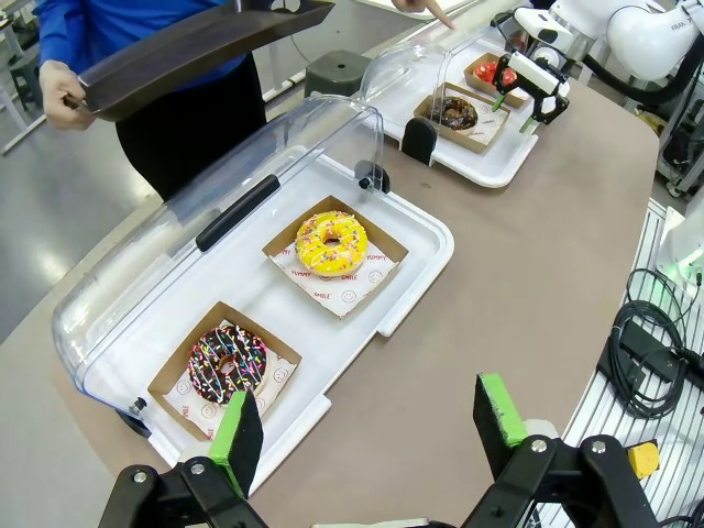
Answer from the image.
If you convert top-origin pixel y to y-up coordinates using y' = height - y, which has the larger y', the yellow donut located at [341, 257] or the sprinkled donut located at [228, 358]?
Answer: the yellow donut
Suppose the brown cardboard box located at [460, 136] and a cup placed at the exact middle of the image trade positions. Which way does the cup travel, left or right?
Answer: right
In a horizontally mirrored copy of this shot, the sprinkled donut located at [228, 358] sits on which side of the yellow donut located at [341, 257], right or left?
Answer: right
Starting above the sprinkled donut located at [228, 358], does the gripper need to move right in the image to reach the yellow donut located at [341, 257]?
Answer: yes
